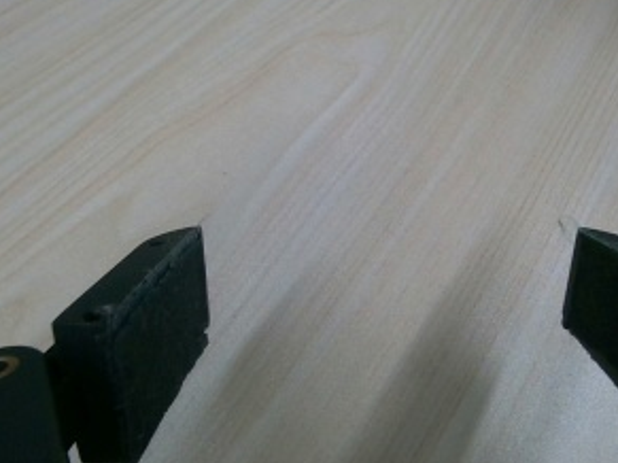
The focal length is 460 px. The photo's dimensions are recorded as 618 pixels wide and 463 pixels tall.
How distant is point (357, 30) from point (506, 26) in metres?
0.059

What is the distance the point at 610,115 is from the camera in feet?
0.504

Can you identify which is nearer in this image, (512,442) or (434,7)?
(512,442)

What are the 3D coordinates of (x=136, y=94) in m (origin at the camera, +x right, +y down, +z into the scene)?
(-0.058, -0.047, 0.161)

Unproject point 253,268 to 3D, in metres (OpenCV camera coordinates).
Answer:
(-0.015, 0.010, 0.132)

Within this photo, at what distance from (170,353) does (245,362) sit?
4.0 centimetres

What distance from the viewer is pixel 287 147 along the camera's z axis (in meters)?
0.150

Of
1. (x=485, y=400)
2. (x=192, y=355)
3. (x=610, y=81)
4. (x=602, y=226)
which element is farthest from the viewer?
(x=610, y=81)

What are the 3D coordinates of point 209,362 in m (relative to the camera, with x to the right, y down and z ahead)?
(-0.025, 0.034, 0.121)

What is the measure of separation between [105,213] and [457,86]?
0.124m

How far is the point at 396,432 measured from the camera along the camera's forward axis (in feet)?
0.370

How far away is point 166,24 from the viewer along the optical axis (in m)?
0.176

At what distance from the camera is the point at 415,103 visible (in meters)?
0.157

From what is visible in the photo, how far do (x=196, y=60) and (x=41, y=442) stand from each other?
0.470 ft

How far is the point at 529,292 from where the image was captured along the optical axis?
0.416 feet

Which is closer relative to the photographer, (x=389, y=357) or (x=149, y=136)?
(x=389, y=357)

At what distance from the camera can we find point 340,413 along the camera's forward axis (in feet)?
0.378

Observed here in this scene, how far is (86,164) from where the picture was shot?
149 mm

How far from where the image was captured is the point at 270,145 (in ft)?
0.493

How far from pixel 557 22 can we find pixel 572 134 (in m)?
0.057

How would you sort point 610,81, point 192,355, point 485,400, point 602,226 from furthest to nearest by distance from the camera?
1. point 610,81
2. point 602,226
3. point 485,400
4. point 192,355

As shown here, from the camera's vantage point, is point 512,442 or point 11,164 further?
point 11,164

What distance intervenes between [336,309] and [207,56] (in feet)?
0.340
